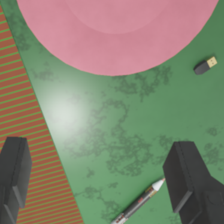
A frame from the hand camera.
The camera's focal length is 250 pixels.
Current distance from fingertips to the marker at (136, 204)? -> roughly 39.5 cm
